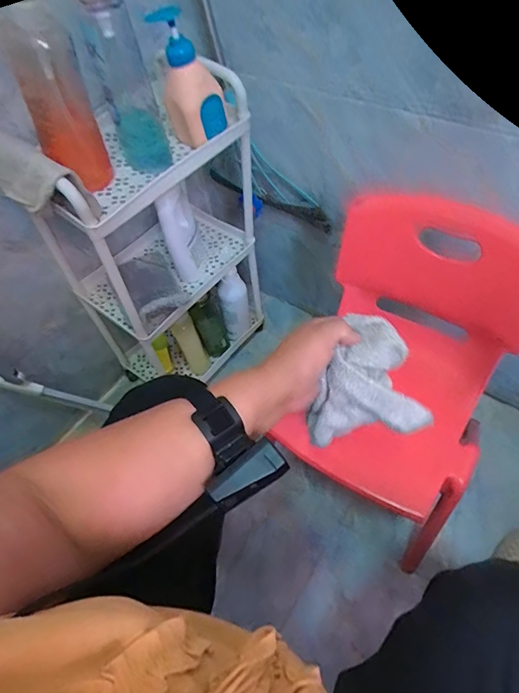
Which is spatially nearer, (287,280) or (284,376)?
(284,376)

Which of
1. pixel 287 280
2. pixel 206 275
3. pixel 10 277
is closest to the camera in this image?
pixel 10 277

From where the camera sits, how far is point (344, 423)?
458 millimetres

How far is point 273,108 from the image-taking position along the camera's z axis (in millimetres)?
732

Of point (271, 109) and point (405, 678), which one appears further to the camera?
point (271, 109)

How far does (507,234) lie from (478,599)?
406 millimetres

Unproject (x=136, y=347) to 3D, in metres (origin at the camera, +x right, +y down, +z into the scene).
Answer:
(-0.293, 0.003, 1.017)

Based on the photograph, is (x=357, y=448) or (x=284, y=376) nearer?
(x=284, y=376)

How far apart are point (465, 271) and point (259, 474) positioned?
415mm

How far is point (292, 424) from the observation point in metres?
0.61

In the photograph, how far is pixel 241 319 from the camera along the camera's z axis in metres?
1.00

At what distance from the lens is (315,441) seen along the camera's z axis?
0.48 metres

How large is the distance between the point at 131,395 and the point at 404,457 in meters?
0.39

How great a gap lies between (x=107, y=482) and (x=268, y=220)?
27.54 inches

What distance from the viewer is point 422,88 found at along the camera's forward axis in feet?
1.89

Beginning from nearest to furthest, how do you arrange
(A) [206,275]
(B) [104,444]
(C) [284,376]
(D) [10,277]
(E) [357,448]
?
(B) [104,444], (C) [284,376], (E) [357,448], (D) [10,277], (A) [206,275]

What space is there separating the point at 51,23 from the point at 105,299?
458 mm

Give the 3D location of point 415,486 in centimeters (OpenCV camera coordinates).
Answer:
(21.8, 19.7, 59.7)

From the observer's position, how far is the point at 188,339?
3.050 feet

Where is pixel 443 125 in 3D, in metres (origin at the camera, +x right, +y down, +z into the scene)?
(0.255, -0.307, 0.583)

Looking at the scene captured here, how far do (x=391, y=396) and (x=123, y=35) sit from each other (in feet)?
1.69

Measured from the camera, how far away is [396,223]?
598 mm

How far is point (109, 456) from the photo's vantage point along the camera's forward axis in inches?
13.64
